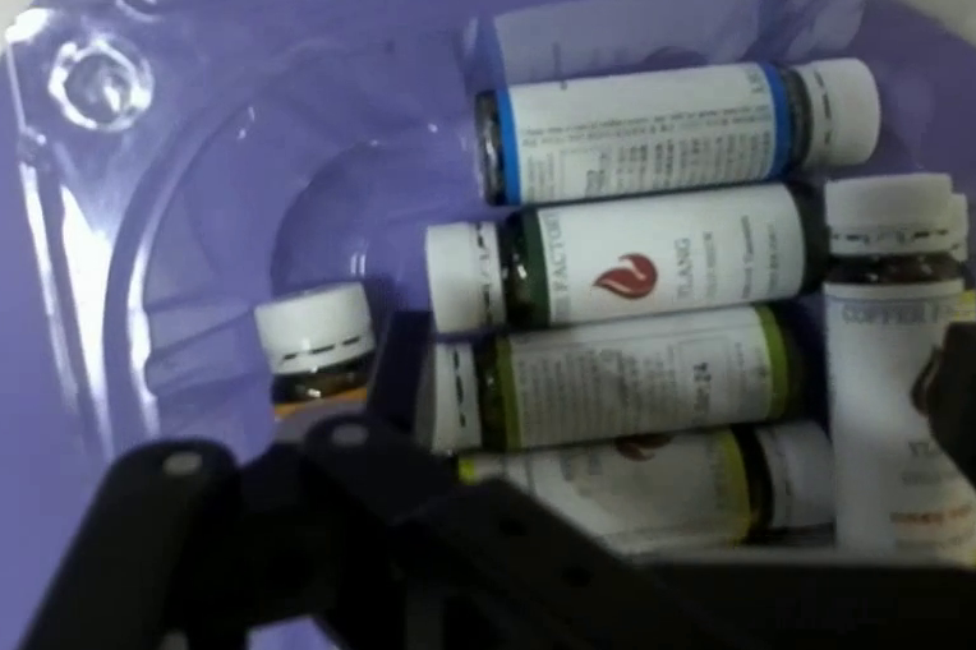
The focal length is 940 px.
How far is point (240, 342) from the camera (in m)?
0.202
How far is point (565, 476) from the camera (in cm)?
18.7
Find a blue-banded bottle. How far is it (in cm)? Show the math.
Position in the image: (650, 136)
Endpoints: (479, 150), (880, 108)
Span in the image = √((880 - 479)² + (150 - 108)²) = 403 px
Real span ≈ 8.0 cm
Distance = focal length · real span / span in the image = 940 · 8.0 / 403 = 18.7 cm
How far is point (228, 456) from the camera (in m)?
0.110
